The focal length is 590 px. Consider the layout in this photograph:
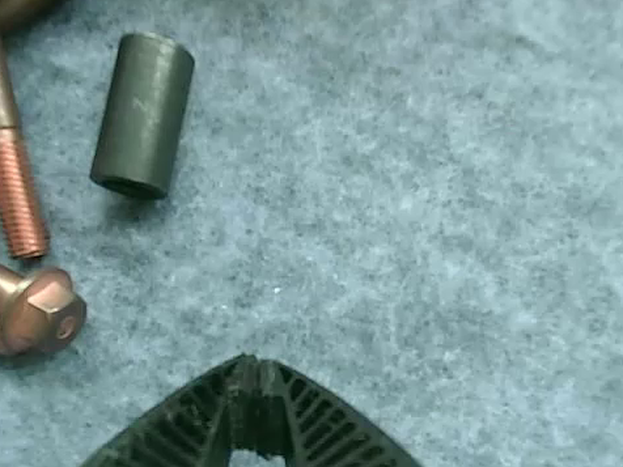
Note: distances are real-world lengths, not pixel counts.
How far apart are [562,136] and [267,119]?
7.1 centimetres

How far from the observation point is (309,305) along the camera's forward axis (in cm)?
13.7

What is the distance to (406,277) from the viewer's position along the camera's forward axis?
138 millimetres

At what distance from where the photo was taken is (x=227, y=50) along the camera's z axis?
0.15 metres

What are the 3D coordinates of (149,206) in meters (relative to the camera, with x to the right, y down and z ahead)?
(-0.039, -0.007, 0.143)

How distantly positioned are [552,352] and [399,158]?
57 millimetres

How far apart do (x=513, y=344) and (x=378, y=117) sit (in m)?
0.06

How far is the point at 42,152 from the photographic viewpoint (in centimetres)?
14.6

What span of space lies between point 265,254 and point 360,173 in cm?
3.0

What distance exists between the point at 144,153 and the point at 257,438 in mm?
66

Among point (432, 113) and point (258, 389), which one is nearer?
point (258, 389)

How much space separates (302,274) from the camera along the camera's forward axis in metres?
0.14

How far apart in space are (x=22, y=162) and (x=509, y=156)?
11.4 cm

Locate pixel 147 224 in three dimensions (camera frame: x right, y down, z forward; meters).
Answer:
(-0.040, -0.002, 0.142)

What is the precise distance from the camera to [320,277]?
0.14m

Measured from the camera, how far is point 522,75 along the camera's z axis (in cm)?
14.7

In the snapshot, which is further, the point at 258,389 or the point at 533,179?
the point at 533,179

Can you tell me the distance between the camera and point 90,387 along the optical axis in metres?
0.14

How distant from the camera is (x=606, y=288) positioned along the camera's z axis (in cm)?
13.7

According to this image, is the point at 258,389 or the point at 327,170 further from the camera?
the point at 327,170

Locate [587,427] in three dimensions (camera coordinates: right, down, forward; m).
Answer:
(0.061, 0.043, 0.132)
